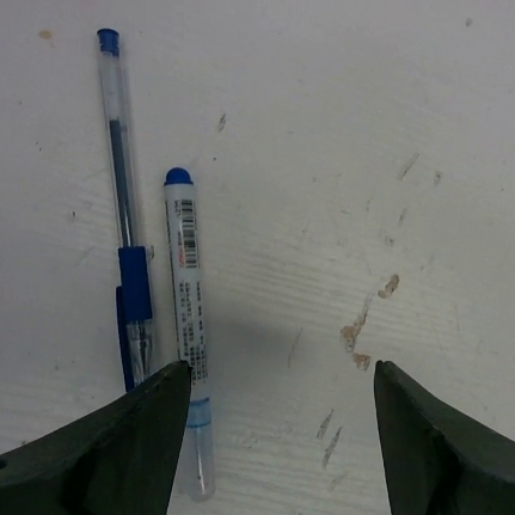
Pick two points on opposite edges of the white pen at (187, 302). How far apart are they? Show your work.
Physical size: about 13.7 cm
Endpoints: (181, 168), (198, 500)
Size in the image = sqrt((198 - 181)^2 + (500 - 168)^2) = 332 px
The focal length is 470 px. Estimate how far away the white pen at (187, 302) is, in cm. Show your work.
Distance from the camera = focal length * physical size / size in the image = 470 * 13.7 / 332 = 19.4 cm
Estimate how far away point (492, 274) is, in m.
0.225
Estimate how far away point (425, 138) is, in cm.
21.4
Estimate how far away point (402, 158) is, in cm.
21.2
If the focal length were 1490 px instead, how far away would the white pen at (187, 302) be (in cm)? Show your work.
Distance from the camera = focal length * physical size / size in the image = 1490 * 13.7 / 332 = 61.5 cm
